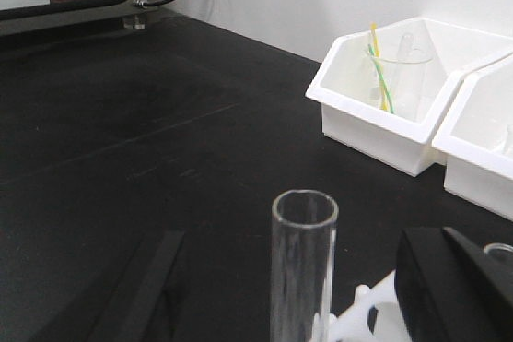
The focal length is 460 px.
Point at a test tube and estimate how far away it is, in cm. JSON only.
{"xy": [304, 213], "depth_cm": 14.2}
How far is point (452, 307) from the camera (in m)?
0.084
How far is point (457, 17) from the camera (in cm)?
62.5
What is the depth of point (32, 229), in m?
0.406
